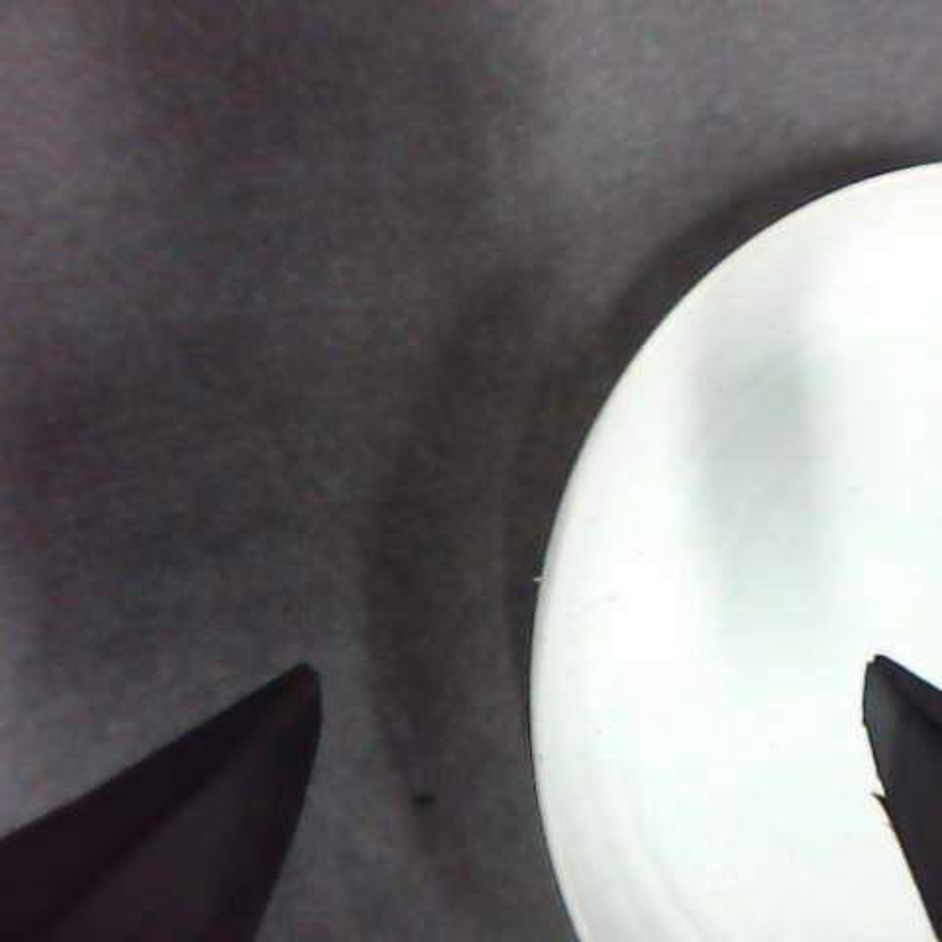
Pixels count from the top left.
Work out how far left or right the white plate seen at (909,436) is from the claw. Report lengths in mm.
Just about 69 millimeters to the right.

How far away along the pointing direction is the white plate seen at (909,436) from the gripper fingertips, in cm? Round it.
8 centimeters from the fingertips.

